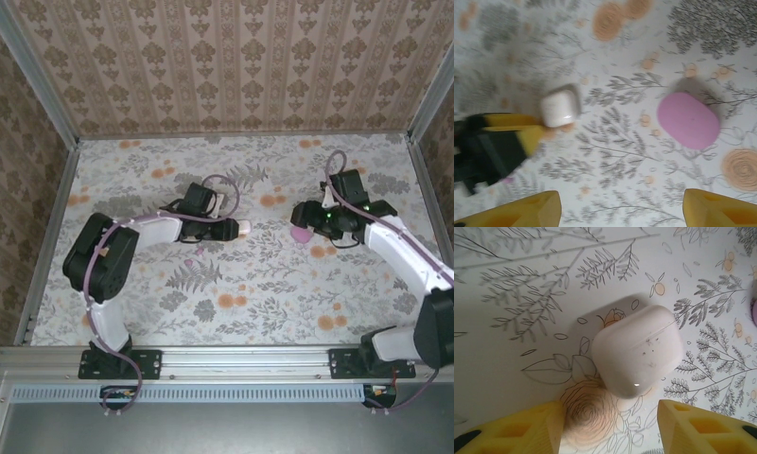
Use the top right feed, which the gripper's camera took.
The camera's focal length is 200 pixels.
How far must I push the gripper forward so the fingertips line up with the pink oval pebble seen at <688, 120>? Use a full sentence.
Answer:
The remaining forward travel before the fingers are even with the pink oval pebble seen at <688, 120> is 3.6 in.
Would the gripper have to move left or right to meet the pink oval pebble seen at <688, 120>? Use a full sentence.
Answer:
With the gripper as reference, the pink oval pebble seen at <688, 120> sits to the right.
